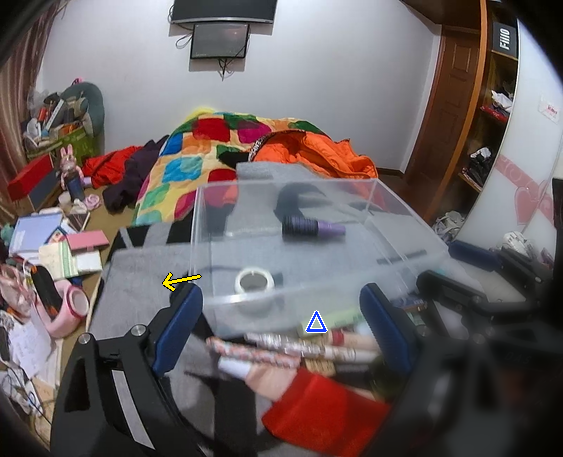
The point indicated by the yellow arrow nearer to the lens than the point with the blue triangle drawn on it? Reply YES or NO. NO
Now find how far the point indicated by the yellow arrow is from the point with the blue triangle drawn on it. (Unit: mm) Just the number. 163
